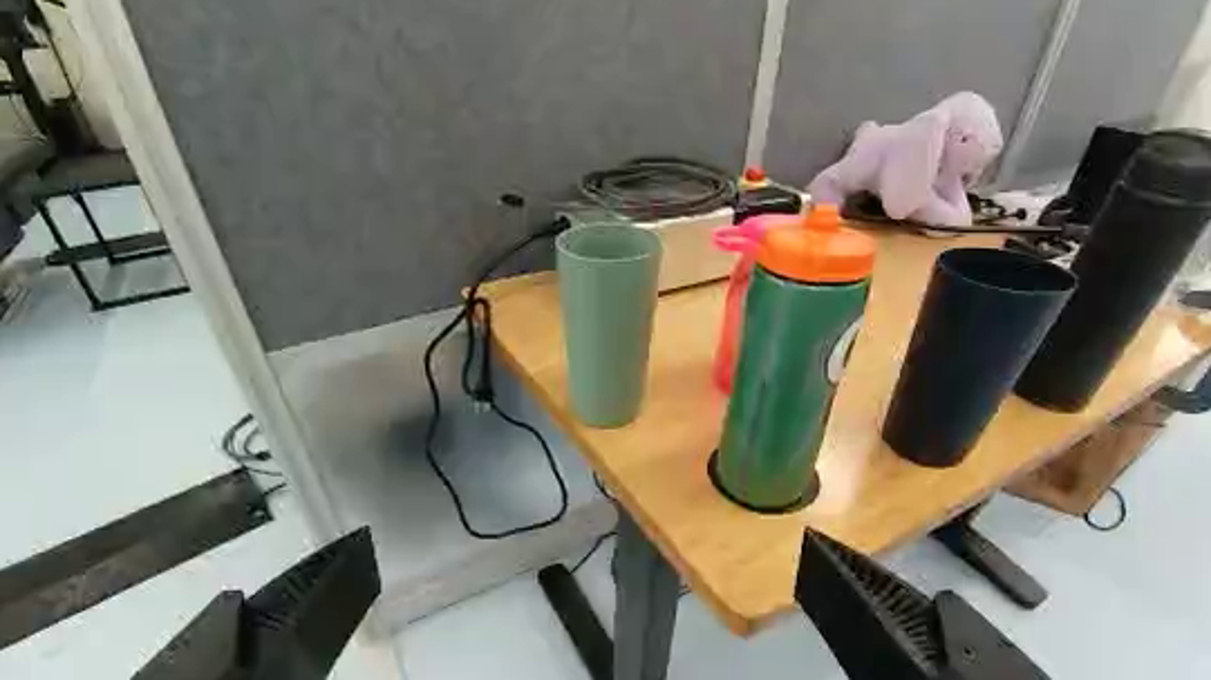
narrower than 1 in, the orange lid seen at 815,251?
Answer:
no
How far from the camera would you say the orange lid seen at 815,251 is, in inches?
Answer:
12 in
